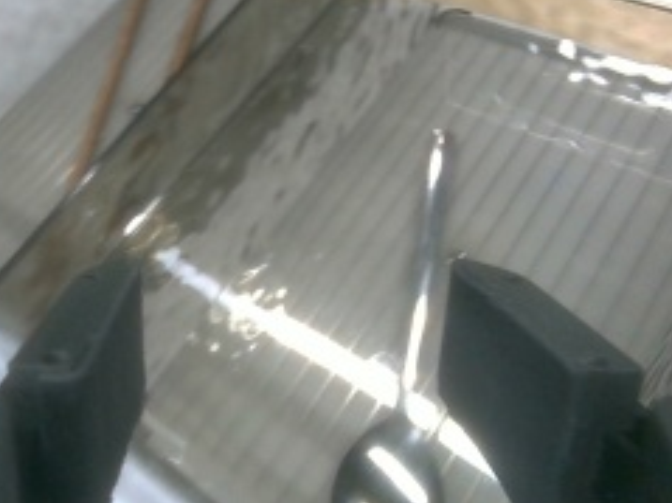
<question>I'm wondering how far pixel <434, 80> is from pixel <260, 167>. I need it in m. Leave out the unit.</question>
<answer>0.110</answer>
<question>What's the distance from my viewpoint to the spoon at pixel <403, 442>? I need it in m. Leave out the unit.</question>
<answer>0.222</answer>
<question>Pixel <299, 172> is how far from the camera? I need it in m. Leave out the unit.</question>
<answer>0.269</answer>
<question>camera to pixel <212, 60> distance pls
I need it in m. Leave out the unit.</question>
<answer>0.227</answer>
